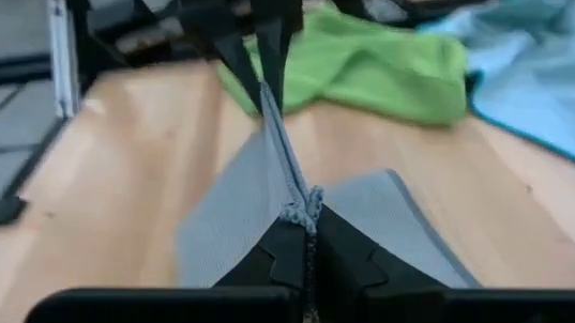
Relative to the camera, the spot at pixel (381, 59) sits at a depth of 37 cm.
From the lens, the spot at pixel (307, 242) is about 8 cm away.
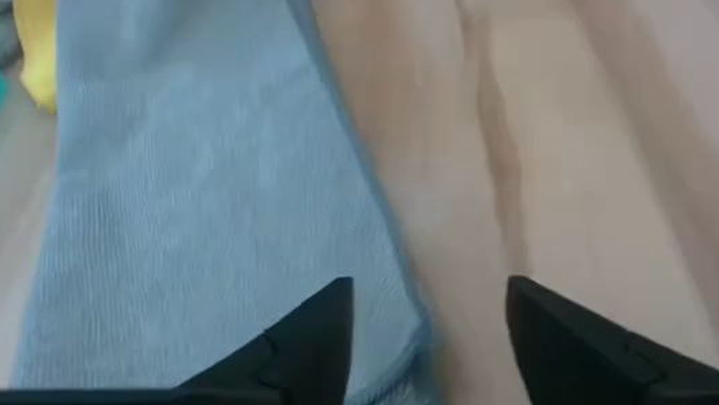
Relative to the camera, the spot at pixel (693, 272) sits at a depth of 11 cm.
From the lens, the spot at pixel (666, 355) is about 6 cm away.
